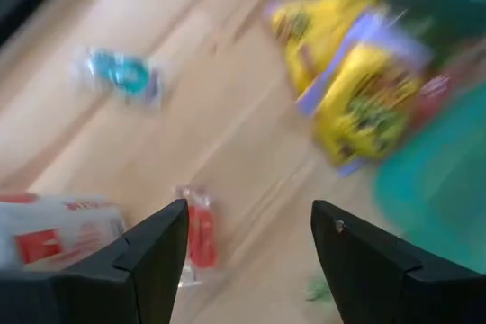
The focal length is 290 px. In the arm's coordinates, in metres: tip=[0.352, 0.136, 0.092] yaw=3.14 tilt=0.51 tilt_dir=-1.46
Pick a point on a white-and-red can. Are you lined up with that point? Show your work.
White-and-red can: at (22, 230)
Going straight down, the gripper lands at: (250, 213)
Offset right in the image ≈ -0.090 m
Offset up in the image ≈ -0.006 m
Image right, in the arm's axes = (cos(yaw), sin(yaw)) = (cos(3.14), sin(3.14)) = (-1.000, 0.002)
Image up, in the arm's axes = (-sin(yaw), cos(yaw)) = (-0.002, -1.000)
Move = offset right · image right + offset up · image up = -0.090 · (-1.000, 0.002) + (-0.006) · (-0.002, -1.000) = (0.090, 0.006) m
Target = tip + move = (0.352, 0.136) + (0.090, 0.006) = (0.442, 0.142) m
Length of the move = √(0.090² + 0.006²) = 0.090 m
Lined up (within 0.02 m)? 0.090 ≥ 0.02, so no
